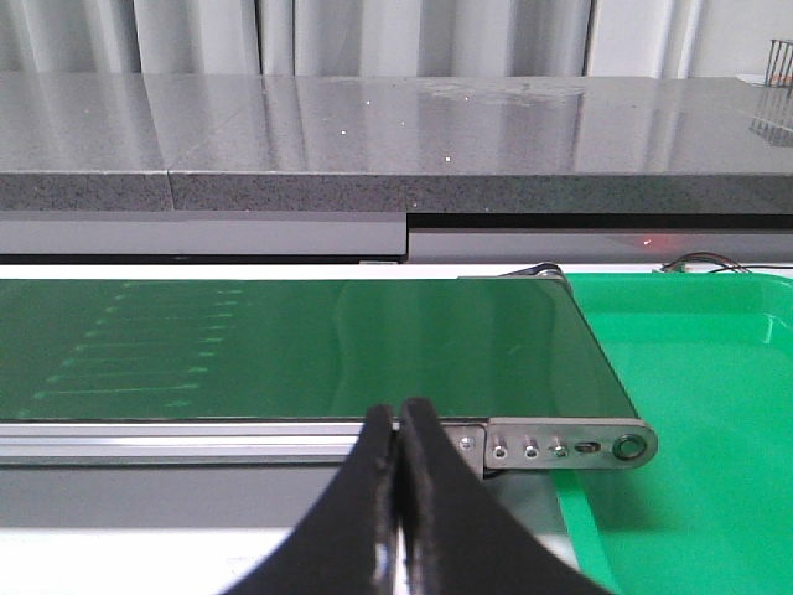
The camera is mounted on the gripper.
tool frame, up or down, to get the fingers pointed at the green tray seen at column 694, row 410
Down.
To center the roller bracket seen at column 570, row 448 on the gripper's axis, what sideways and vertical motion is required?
Right: 8.1 cm; down: 10.5 cm.
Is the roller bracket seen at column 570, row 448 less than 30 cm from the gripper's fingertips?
Yep.
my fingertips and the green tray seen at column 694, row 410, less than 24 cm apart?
Nope.
